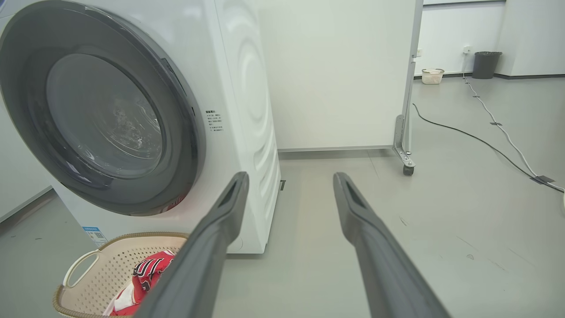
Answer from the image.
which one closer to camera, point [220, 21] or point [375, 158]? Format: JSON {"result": "point [220, 21]"}
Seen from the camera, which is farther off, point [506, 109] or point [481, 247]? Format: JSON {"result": "point [506, 109]"}
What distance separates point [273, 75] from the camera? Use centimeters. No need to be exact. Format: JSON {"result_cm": 85}
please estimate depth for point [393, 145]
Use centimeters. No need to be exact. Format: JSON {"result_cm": 86}
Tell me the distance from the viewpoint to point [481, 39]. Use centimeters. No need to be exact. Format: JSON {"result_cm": 195}
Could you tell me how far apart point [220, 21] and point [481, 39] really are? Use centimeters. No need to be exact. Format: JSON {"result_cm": 279}
